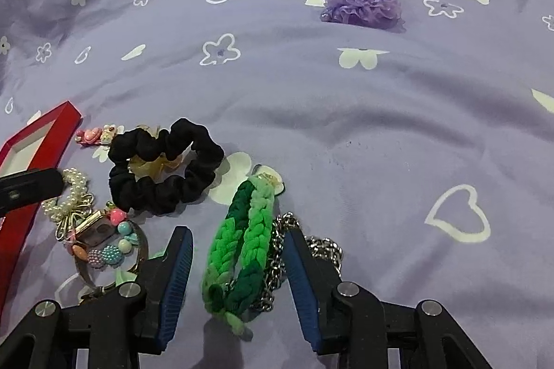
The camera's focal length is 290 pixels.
Operator: With the camera looking straight north, which compass direction, east or west, leads from the black scrunchie seen at [143, 194] toward the purple scrunchie seen at [361, 2]?
Robot: east
Operator: In a top-to-bottom list of what's in the photo, would the black scrunchie seen at [143, 194] be placed after the purple scrunchie seen at [361, 2]?
Robot: yes
Operator: Suppose a light puff of air blows the purple scrunchie seen at [361, 2] slightly toward the camera's left. Do the purple scrunchie seen at [361, 2] and the black scrunchie seen at [143, 194] end up closer together or further apart?
Robot: closer together
